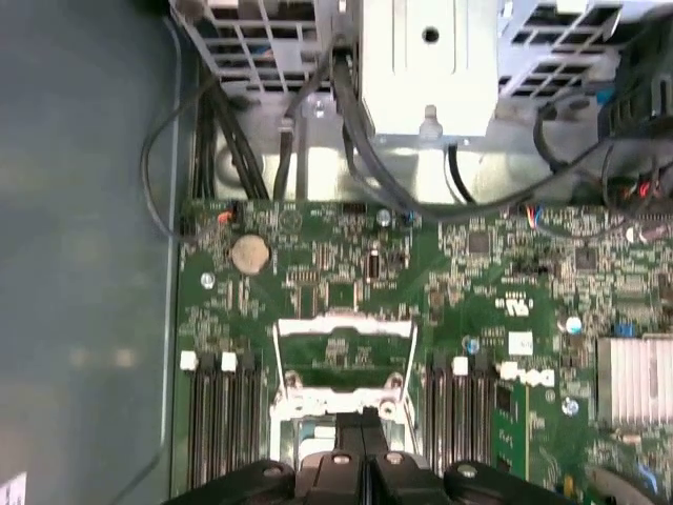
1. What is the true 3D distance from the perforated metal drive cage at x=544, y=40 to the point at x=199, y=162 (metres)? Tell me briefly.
The distance is about 0.185 metres.
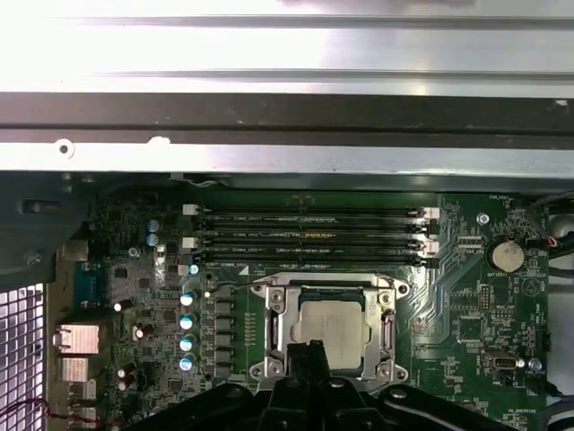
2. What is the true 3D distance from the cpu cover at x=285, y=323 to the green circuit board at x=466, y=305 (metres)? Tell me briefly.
The distance is about 0.119 metres.
